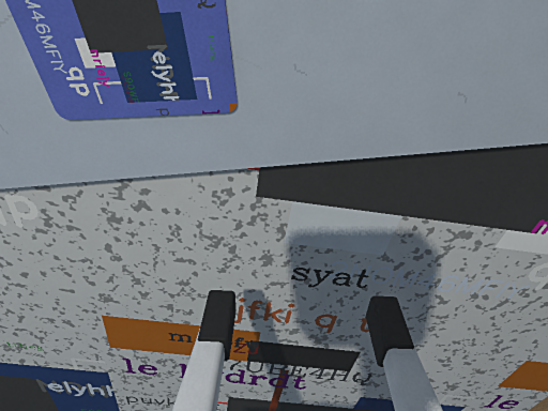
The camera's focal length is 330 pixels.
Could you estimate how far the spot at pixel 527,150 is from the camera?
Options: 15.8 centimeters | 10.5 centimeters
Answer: 10.5 centimeters
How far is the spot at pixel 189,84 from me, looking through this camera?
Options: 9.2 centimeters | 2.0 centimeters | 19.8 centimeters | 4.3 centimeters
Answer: 9.2 centimeters
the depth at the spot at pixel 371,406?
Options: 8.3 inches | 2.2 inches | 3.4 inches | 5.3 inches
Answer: 8.3 inches
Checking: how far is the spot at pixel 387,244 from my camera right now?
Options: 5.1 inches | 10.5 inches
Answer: 5.1 inches
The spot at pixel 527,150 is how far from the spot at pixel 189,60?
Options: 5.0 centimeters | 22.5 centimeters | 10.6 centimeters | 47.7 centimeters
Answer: 10.6 centimeters
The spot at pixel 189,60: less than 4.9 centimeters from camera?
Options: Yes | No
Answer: No
